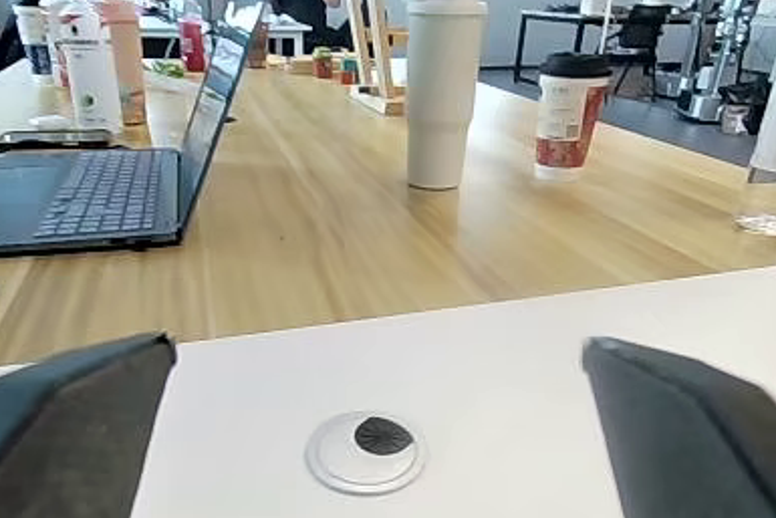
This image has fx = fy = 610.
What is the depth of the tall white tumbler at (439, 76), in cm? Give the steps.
Actual size ≈ 7.0 cm
Edges: (405, 75), (475, 78)
Size in the image = sqrt((475 - 405)^2 + (78 - 75)^2) = 70 px
Depth = focal length * actual size / size in the image = 610 * 7.0 / 70 = 61.0 cm
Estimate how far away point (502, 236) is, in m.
0.528
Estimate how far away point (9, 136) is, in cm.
74.6
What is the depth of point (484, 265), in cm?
47.6
